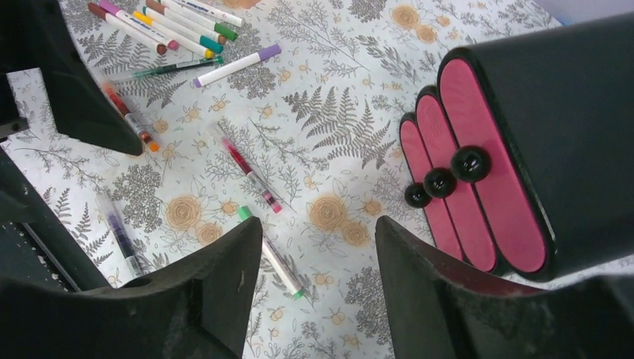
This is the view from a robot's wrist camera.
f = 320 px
Question: Which has the larger depth value, the surface at [469, 75] or the surface at [161, 204]?
A) the surface at [161, 204] B) the surface at [469, 75]
Answer: A)

Question: Who is nearer to the camera, the surface at [257, 244] or the surface at [156, 164]?
A) the surface at [257, 244] B) the surface at [156, 164]
Answer: A)

Question: What's the straight distance from the surface at [161, 204] over to the surface at [258, 298]?
A) 0.08 m B) 0.16 m C) 0.04 m D) 0.02 m
Answer: B)

Question: What is the depth value of the surface at [159, 224]?
A) 0.38 m B) 0.72 m C) 1.38 m D) 2.64 m
Answer: A)

Question: Estimate how far from the lens the surface at [258, 298] is.
A) 0.62 m B) 1.05 m C) 1.78 m D) 0.36 m
Answer: D)

Question: Please tell me the depth of the surface at [279, 95] as seen from the camera.
A) 0.43 m B) 0.29 m
Answer: A)

Question: I need the actual distance from the surface at [279, 95] to the surface at [156, 164], not the on-screen one.
A) 0.39 m B) 0.18 m C) 0.84 m
Answer: B)

